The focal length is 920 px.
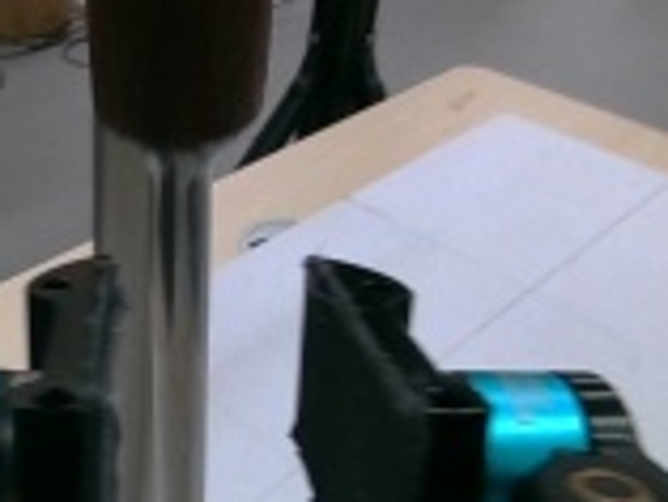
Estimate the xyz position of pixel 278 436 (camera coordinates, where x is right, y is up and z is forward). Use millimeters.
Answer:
(-27, -88, 442)

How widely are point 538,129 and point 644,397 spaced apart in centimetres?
29.9

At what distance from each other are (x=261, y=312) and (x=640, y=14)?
118.16 inches

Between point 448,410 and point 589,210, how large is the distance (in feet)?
1.99

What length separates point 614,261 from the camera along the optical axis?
0.62 meters

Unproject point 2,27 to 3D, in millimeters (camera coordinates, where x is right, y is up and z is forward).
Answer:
(-891, 610, 2389)

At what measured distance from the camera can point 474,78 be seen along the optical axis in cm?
86.8

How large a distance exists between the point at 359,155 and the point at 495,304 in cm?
19.4

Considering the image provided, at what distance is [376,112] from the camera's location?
2.556 ft

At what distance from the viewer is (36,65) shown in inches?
91.39

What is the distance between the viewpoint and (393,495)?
8.3cm

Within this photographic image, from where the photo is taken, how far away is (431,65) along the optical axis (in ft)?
8.81

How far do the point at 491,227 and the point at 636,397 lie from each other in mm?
158

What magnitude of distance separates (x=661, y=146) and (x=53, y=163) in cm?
141.2

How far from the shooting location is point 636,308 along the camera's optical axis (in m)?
0.58

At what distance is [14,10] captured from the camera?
237.2 centimetres

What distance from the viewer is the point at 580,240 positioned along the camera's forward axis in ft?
2.07

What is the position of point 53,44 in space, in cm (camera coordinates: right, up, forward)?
(-76.2, 56.7, 244.0)
